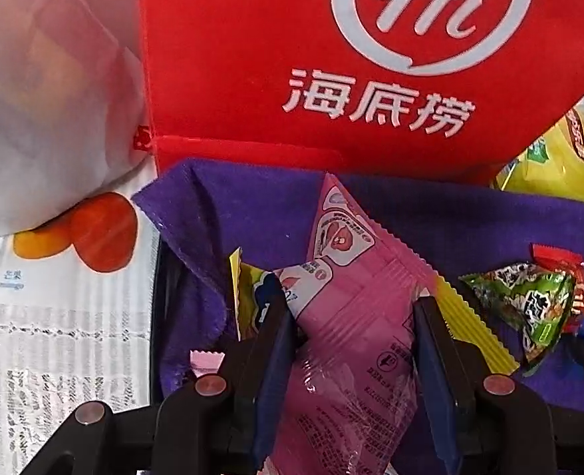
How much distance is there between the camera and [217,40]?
0.484 ft

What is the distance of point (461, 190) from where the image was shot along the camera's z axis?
24.0 cm

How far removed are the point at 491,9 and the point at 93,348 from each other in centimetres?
24.4

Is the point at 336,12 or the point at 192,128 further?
the point at 192,128

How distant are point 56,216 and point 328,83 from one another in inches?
6.79

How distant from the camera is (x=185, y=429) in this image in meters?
0.07

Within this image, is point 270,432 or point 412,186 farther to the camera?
point 412,186

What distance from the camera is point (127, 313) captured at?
20.3 centimetres

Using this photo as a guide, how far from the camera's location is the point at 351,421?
0.325 feet

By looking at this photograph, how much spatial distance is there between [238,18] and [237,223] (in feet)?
0.38

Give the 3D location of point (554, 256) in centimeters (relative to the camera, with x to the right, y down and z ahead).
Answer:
(19.3, 1.8, 25.9)

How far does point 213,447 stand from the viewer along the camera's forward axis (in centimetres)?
6.9

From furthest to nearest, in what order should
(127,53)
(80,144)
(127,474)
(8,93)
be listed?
(127,53), (80,144), (8,93), (127,474)

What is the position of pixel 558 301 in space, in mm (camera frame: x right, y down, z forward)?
(147, 39, 193)

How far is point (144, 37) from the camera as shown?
14.1 centimetres

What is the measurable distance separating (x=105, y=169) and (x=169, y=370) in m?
0.12

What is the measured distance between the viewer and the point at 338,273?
0.12m

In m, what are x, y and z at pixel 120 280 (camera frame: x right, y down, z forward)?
(-0.095, 0.024, 0.211)

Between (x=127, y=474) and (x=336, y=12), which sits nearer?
(x=127, y=474)

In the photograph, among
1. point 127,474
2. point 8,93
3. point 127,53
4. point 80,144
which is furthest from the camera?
point 127,53

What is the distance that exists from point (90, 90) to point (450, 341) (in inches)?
7.60

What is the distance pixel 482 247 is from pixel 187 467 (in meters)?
0.25

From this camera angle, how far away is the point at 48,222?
214mm
